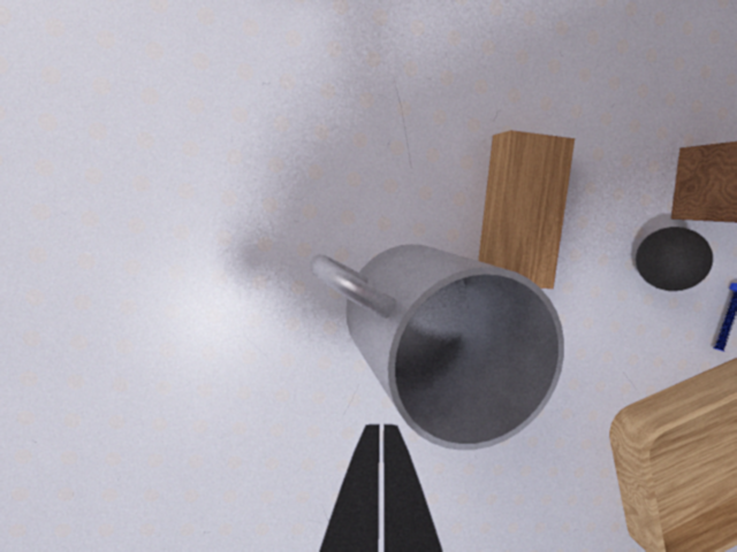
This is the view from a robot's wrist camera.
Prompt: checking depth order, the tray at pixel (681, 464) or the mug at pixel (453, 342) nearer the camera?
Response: mug

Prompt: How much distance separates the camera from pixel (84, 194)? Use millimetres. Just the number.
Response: 239

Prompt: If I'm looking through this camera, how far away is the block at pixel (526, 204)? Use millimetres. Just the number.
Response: 273

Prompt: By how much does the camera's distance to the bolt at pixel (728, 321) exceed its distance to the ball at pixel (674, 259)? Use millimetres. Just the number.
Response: 55

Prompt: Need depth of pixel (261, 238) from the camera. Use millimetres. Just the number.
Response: 263

